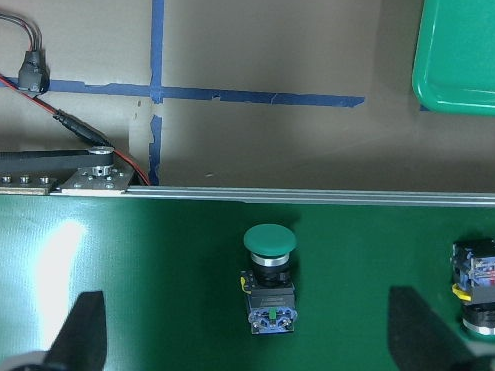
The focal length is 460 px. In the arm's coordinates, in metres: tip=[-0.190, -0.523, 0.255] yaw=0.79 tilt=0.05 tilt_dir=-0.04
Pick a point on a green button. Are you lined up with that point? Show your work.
Green button: at (265, 240)
Where the gripper would land: (211, 152)
Error right in the picture ≈ 0.035 m
Error up in the picture ≈ -0.050 m
Picture right, in the arm's axes = (cos(yaw), sin(yaw)) = (cos(0.79), sin(0.79)) = (0.704, 0.710)
Picture up, in the arm's axes = (-sin(yaw), cos(yaw)) = (-0.710, 0.704)
Move = error right * picture right + error up * picture up = 0.035 * (0.704, 0.710) + (-0.050) * (-0.710, 0.704) = (0.060, -0.010) m
Target = tip + move = (-0.190, -0.523) + (0.060, -0.010) = (-0.130, -0.533) m
Distance to move = sqrt(0.060^2 + (-0.010)^2) = 0.061 m
Lined up (within 0.02 m)? 0.061 >= 0.02, so no
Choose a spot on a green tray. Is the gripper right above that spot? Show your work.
Green tray: at (469, 58)
Where the gripper would land: (211, 152)
Error right in the picture ≈ 0.229 m
Error up in the picture ≈ 0.078 m
Picture right, in the arm's axes = (cos(yaw), sin(yaw)) = (cos(0.79), sin(0.79)) = (0.704, 0.710)
Picture up, in the arm's axes = (-sin(yaw), cos(yaw)) = (-0.710, 0.704)
Move = error right * picture right + error up * picture up = 0.229 * (0.704, 0.710) + 0.078 * (-0.710, 0.704) = (0.106, 0.218) m
Target = tip + move = (-0.190, -0.523) + (0.106, 0.218) = (-0.084, -0.305) m
Distance to move = sqrt(0.106^2 + 0.218^2) = 0.242 m
Lined up (within 0.02 m)? 0.242 >= 0.02, so no
